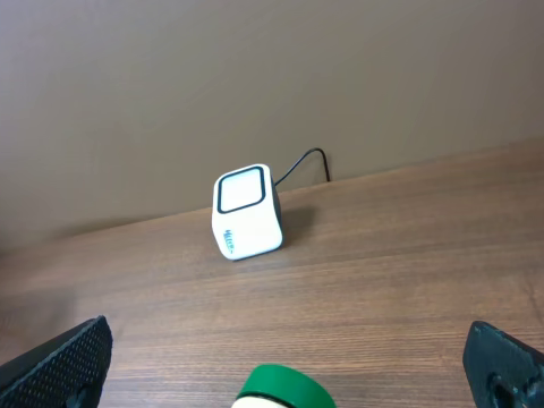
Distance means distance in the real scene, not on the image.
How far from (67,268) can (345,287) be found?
1.837ft

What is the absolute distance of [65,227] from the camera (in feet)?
2.86

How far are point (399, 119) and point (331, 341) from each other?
36.9 centimetres

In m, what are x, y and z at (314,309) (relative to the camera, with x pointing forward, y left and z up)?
(0.374, -0.044, -0.108)

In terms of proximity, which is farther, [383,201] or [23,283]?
[23,283]

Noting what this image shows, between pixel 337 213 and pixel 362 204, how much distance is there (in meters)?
0.04

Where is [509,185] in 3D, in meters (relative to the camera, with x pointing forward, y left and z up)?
(0.444, -0.297, 0.023)

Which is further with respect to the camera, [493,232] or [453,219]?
[453,219]

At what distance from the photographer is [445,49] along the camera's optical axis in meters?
0.49

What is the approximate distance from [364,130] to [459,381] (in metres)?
0.40

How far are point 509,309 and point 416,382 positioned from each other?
0.10 m

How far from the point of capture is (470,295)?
1.049 ft

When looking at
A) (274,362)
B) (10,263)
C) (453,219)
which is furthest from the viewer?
(10,263)

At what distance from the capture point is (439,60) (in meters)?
0.50

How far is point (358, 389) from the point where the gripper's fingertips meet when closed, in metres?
0.22

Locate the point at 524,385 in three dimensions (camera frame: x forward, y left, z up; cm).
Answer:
(6.9, -5.0, -3.6)

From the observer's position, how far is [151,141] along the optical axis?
691 millimetres

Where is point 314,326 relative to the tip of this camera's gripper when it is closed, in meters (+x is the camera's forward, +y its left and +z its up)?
(0.259, -0.037, -0.084)

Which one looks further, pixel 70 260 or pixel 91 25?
pixel 70 260

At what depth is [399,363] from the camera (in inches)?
11.30

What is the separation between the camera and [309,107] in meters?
0.58

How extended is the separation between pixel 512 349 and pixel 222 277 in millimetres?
436

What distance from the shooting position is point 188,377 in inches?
13.93

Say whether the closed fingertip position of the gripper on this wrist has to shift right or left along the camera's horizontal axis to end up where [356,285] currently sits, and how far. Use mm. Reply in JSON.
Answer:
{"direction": "right", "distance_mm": 85}

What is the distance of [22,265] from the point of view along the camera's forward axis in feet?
2.62

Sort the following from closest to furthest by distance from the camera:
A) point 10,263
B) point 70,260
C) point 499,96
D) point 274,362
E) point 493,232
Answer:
point 274,362 < point 493,232 < point 499,96 < point 70,260 < point 10,263

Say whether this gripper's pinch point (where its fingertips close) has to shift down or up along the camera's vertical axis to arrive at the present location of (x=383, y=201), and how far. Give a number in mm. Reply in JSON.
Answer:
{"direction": "up", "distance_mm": 39}
